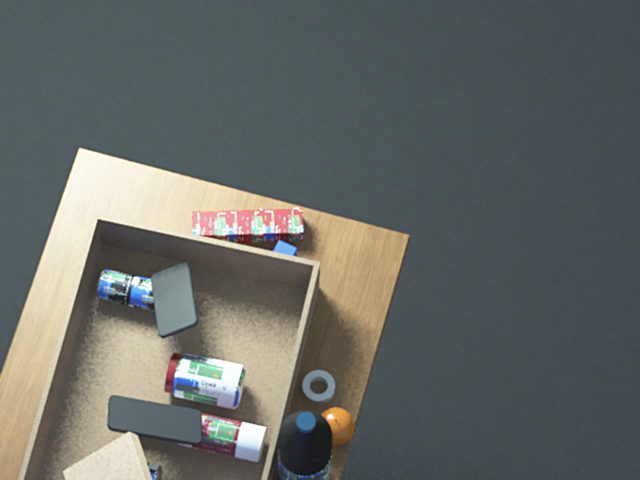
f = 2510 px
A string stretched from the spot at column 107, row 465 to the phone located at column 174, row 300 would measure 0.32 meters.
The distance between the camera and the spot at column 597, row 114 comes out to 5.38 meters.
In camera coordinates, the bottle located at column 304, row 447 has a depth of 4.02 meters.
The spot at column 107, row 465 is at a depth of 4.15 meters.
